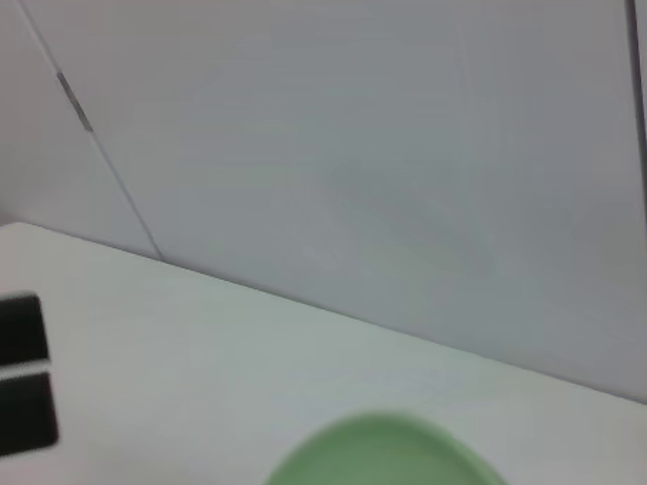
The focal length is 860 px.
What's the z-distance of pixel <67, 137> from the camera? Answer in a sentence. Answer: In this image, the depth of pixel <67, 137> is roughly 63.6 centimetres.
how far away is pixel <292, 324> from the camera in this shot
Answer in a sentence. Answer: Along the camera's viewing axis, pixel <292, 324> is 56.8 centimetres out.
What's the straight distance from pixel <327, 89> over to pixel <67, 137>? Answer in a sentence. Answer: The 3D distance between pixel <327, 89> and pixel <67, 137> comes to 28.1 centimetres.
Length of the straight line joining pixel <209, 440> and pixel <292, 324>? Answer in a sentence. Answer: Pixel <209, 440> and pixel <292, 324> sit about 9.8 centimetres from each other.
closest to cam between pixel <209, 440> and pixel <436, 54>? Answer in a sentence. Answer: Between pixel <436, 54> and pixel <209, 440>, the nearer to the camera turns out to be pixel <436, 54>.
